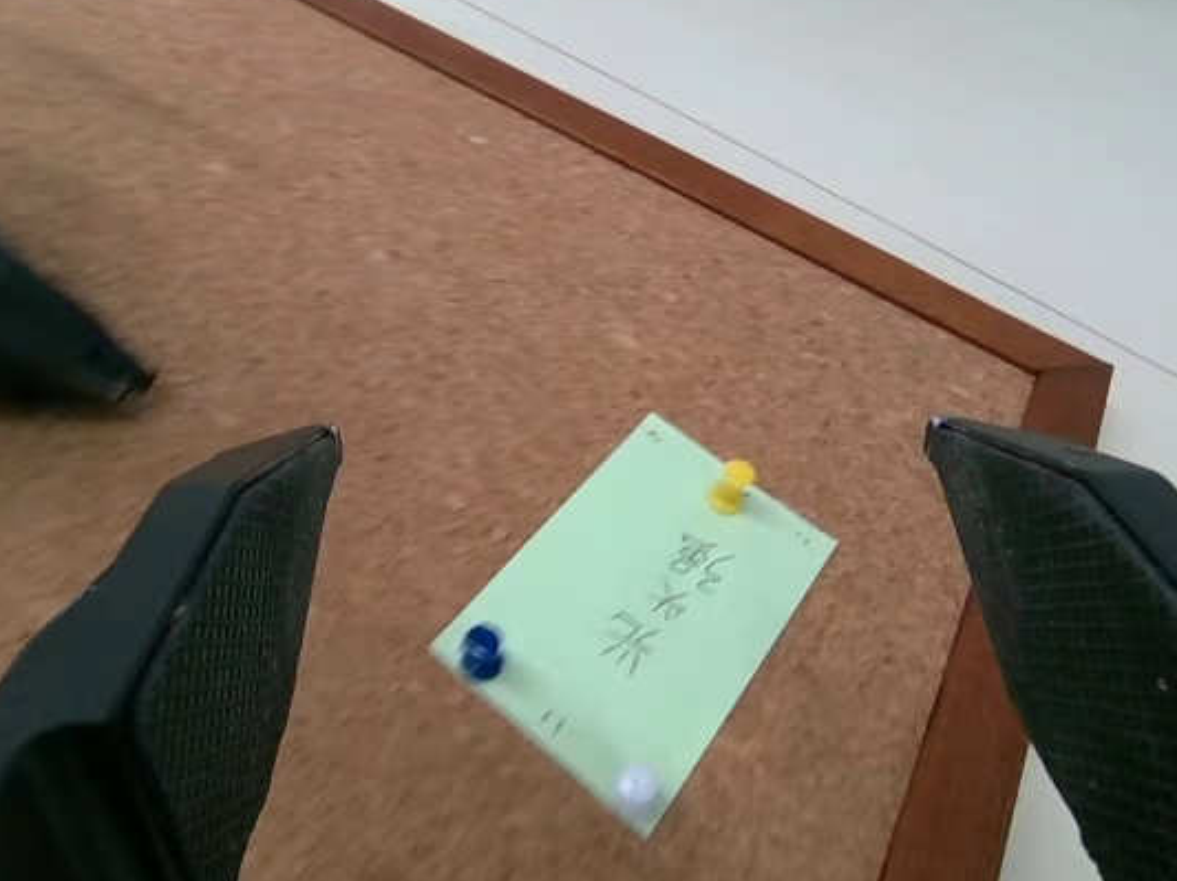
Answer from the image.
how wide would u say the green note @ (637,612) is 5.0 centimetres.
